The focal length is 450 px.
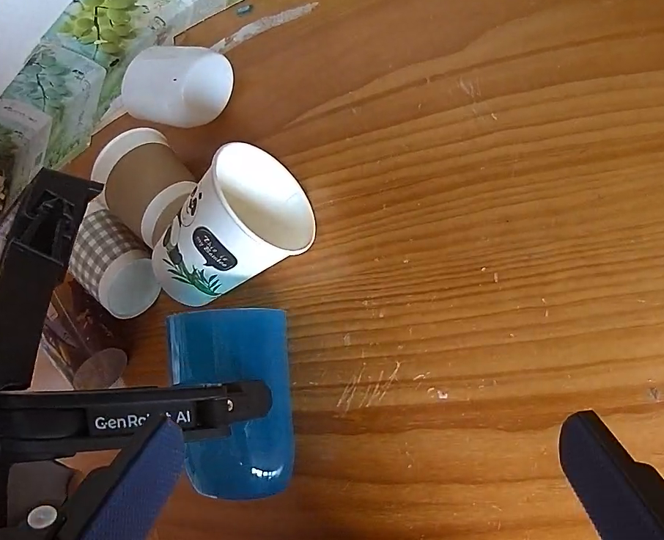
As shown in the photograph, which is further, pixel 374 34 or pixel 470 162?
pixel 374 34

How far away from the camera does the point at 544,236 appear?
0.646 feet

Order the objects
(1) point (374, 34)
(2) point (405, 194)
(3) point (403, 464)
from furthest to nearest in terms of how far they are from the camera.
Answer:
(1) point (374, 34), (2) point (405, 194), (3) point (403, 464)

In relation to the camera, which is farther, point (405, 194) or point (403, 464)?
point (405, 194)

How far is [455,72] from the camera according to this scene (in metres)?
0.234

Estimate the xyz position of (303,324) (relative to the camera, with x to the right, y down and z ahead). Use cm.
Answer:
(-1.7, 3.1, 25.9)

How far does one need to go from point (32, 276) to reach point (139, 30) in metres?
0.406

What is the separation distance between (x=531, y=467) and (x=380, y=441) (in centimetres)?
8.0

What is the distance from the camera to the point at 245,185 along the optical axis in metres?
0.247

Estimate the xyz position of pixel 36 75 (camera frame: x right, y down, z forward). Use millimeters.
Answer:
(-382, -248, 447)

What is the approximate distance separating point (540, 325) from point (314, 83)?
0.207 m

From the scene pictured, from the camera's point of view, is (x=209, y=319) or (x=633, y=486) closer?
(x=633, y=486)

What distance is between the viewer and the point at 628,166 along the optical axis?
178 millimetres

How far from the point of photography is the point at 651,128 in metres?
0.173

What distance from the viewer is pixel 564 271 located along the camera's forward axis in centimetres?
18.9

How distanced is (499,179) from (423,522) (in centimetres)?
18.0

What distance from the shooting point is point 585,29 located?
0.195 m

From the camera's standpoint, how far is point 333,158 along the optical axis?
0.267 meters

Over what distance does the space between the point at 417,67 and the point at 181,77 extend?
0.161m

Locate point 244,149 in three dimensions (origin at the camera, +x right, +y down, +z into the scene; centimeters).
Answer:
(-5.0, -6.7, 24.5)

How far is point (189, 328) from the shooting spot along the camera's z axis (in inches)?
8.49

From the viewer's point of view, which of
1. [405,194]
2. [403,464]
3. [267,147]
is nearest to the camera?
[403,464]

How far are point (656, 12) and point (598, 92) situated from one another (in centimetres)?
7.1
